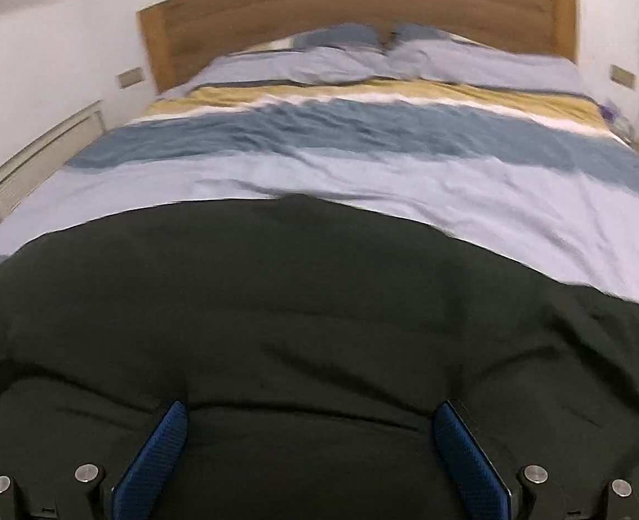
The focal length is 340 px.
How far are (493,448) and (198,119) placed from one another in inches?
37.88

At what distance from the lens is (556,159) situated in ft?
1.61

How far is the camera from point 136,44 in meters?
1.25

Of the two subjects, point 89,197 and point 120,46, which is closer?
point 89,197

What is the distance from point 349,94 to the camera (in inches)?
32.37

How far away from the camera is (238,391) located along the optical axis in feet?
0.35

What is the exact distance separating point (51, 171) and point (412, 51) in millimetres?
1631

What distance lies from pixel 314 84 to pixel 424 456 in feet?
3.50

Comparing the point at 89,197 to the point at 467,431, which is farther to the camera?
the point at 89,197

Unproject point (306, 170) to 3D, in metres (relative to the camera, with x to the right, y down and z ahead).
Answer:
(-0.019, -0.132, 0.492)

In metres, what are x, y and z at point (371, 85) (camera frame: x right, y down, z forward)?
(0.151, -0.514, 0.900)

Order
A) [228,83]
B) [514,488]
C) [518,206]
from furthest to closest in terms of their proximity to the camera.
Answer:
1. [228,83]
2. [518,206]
3. [514,488]

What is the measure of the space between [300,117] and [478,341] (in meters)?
0.68

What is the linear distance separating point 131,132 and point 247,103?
35.3 centimetres

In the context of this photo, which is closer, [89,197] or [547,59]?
[89,197]

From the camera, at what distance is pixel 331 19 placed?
3.601ft

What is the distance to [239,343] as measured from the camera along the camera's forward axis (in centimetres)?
11.9

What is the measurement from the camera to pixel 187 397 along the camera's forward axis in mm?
107

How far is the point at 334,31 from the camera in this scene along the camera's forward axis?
1.07 metres

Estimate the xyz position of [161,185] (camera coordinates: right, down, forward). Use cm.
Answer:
(-27.1, -13.7, 53.9)

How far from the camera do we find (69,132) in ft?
4.37

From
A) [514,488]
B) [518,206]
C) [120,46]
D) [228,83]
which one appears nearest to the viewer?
[514,488]
